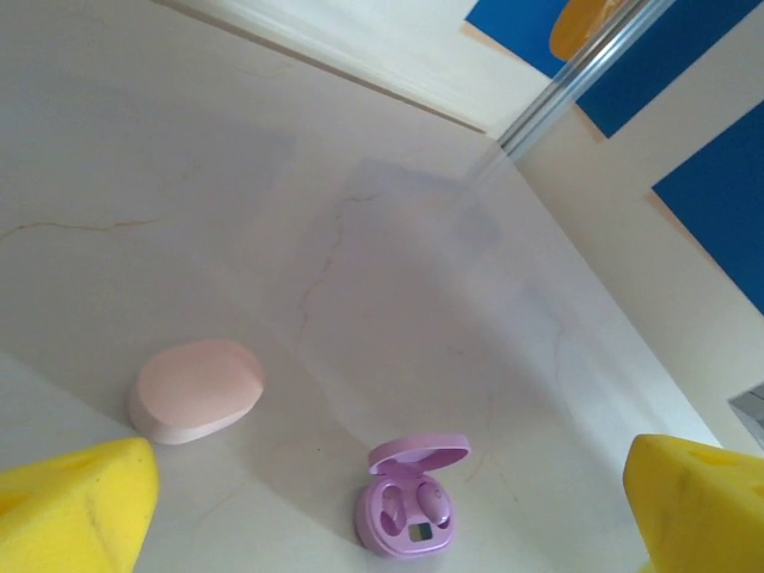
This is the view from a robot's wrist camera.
> Rotate the picture 90 degrees anticlockwise: which edge, top or bottom, is the pale pink case at (195, 388) now closer to?
bottom
> Is more or less of the pale pink case at (195, 388) found on the photo's right half than on its left half?
less
